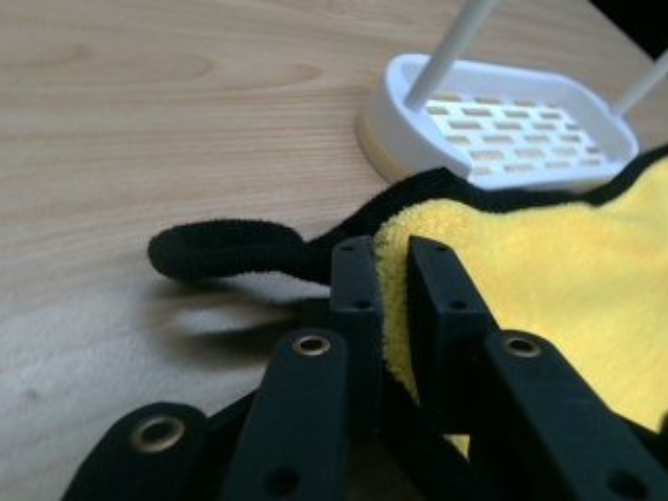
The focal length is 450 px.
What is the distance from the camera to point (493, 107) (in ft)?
0.737

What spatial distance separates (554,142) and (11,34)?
0.767 feet

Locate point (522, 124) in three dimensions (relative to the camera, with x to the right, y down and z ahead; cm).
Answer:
(9.7, -6.5, 22.9)

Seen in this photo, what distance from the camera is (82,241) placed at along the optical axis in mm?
116

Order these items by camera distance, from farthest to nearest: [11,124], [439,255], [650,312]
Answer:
[650,312], [11,124], [439,255]

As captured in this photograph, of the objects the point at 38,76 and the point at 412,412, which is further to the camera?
the point at 38,76

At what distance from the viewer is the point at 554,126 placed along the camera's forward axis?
0.800 ft

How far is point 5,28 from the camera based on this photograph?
14.7 centimetres

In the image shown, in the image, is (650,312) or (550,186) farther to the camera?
(550,186)

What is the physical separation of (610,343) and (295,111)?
0.481ft

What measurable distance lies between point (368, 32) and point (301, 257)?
0.635 ft

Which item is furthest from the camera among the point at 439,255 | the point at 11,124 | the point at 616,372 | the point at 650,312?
the point at 650,312

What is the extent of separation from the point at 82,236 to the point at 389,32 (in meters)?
0.210

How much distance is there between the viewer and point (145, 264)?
119 mm

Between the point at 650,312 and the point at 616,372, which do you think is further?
the point at 650,312

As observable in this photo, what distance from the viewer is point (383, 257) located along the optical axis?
0.101 m

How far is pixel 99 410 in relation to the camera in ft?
0.317

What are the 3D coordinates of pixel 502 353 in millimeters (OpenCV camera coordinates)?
(25, 16, 68)

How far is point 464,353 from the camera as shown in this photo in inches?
2.99

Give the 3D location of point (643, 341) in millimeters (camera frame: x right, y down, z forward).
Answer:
(116, 34, 166)

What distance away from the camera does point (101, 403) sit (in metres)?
0.097

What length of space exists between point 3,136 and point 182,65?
6.9 cm

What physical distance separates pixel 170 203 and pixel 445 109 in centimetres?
13.1
